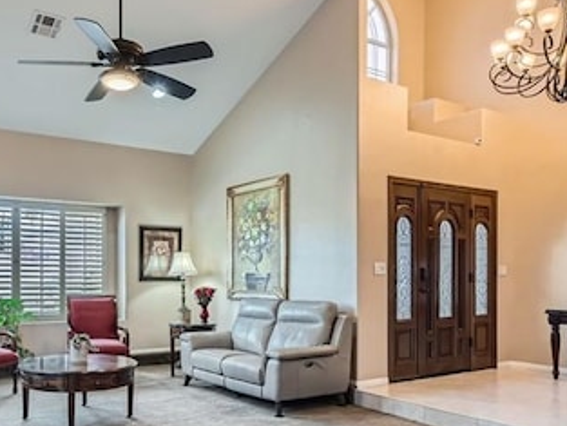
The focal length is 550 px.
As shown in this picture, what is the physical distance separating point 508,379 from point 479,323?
0.80 meters

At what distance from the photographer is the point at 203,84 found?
669cm

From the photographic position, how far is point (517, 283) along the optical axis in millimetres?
7122

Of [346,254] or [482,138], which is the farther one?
[482,138]

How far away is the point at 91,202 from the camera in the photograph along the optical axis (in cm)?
706

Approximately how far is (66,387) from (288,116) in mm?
3940

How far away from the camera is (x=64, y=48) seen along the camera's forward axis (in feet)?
18.1

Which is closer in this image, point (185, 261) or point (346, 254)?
point (346, 254)

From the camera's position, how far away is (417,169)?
6191 mm

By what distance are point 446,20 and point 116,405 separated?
612cm

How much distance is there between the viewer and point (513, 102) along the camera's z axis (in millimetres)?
7273

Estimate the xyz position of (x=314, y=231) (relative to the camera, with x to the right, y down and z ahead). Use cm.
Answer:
(29, 21, 607)

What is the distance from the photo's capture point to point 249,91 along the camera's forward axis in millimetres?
7133

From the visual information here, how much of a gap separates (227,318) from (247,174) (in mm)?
1906

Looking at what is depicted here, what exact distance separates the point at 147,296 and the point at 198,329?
0.99m

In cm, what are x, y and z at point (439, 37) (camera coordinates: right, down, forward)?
(187, -216, 772)

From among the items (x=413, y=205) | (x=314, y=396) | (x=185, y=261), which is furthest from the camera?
(x=185, y=261)

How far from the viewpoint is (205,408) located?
490cm

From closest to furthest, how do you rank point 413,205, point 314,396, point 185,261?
point 314,396 < point 413,205 < point 185,261

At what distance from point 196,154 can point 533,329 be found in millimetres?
4817

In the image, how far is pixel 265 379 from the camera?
4.93 m

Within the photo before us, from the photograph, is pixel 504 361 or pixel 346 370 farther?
pixel 504 361

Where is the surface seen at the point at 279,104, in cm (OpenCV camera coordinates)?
(-9, -123, 666)
